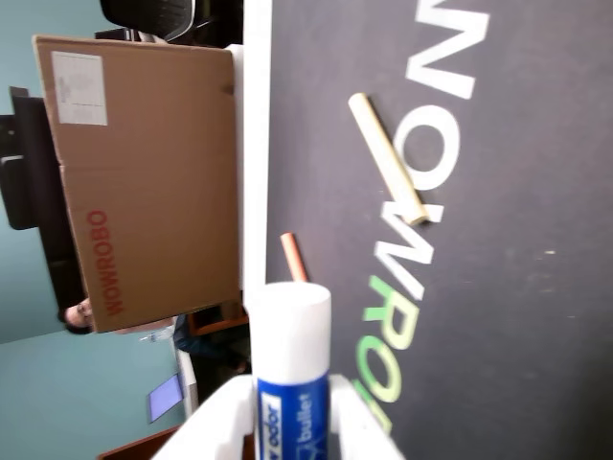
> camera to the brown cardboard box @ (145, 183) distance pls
approximately 46.3 centimetres
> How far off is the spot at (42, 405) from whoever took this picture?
approximately 192.1 centimetres
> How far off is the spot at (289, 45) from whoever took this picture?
approximately 26.4 centimetres
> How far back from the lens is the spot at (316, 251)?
approximately 26.5 centimetres
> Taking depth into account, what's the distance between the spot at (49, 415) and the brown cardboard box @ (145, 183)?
approximately 216.9 centimetres
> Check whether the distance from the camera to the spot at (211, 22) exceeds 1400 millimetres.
yes
